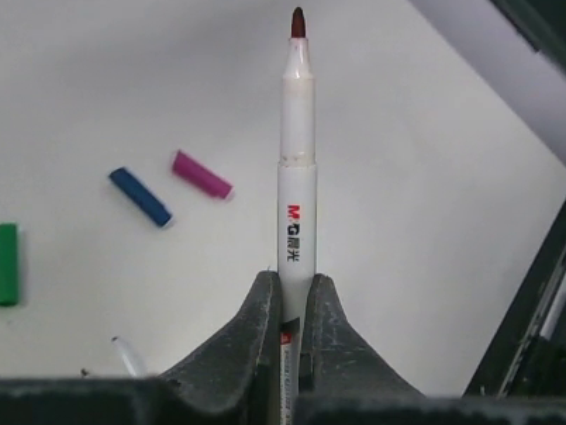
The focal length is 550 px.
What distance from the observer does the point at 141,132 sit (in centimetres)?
36.2

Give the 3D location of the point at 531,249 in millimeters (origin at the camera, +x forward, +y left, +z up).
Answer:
(492, -229, -34)

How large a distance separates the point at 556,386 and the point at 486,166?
8.44 inches

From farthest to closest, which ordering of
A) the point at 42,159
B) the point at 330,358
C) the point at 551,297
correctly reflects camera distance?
the point at 551,297 → the point at 42,159 → the point at 330,358

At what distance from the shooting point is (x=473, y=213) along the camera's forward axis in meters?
0.478

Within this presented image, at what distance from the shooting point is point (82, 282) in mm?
298

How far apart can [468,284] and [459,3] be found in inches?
13.59

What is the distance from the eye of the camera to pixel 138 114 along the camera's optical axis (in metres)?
0.368

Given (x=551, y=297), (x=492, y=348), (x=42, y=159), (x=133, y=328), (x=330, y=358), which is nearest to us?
(x=330, y=358)

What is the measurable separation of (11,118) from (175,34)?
0.142m

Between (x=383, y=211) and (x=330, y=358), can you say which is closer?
(x=330, y=358)

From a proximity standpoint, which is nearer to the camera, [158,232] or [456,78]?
[158,232]

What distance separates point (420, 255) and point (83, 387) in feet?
1.326

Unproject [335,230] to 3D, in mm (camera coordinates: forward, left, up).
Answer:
(395, -38, -13)

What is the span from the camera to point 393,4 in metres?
0.587

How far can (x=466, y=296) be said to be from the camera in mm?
423

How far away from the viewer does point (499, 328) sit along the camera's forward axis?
42.3cm

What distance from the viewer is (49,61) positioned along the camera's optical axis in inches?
14.09

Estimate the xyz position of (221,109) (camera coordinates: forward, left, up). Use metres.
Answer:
(0.402, 0.043, 0.074)

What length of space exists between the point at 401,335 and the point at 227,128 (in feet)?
0.622

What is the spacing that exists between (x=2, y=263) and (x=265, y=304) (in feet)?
0.680

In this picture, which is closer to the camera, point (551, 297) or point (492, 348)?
point (492, 348)

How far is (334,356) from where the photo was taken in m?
0.090
